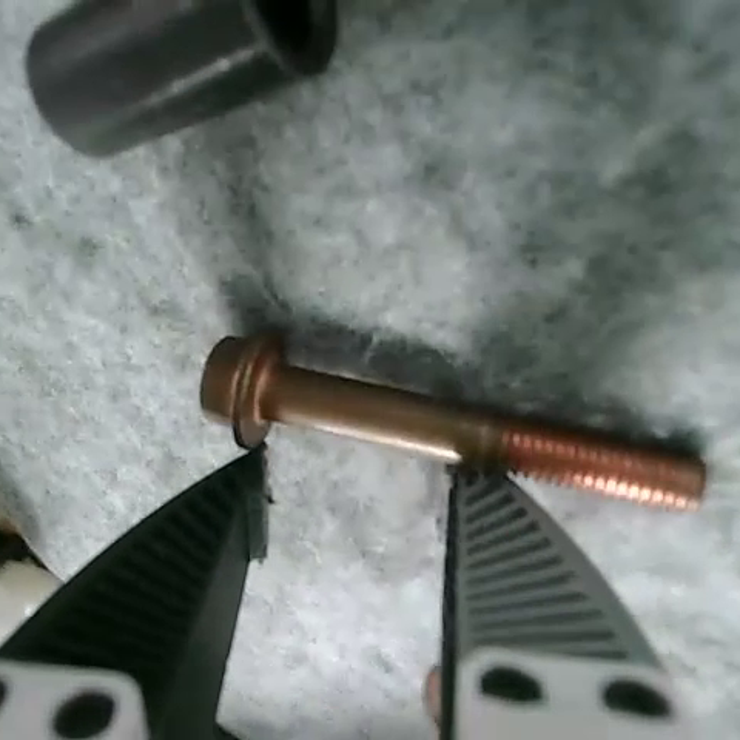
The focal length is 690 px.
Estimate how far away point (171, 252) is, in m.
0.133
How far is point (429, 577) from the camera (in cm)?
16.5
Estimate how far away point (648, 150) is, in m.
0.089
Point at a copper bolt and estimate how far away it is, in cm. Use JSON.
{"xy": [410, 418], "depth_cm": 12.3}
